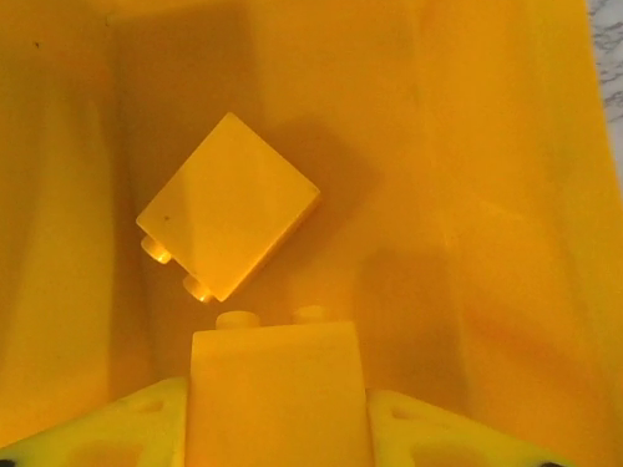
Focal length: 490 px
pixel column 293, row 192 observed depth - 12.6 cm
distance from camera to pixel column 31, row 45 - 11.4 cm
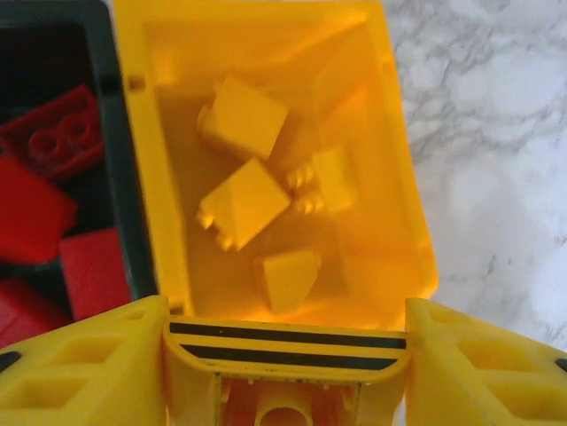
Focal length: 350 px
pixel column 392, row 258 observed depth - 18.0 cm
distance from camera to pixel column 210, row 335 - 7.6 cm
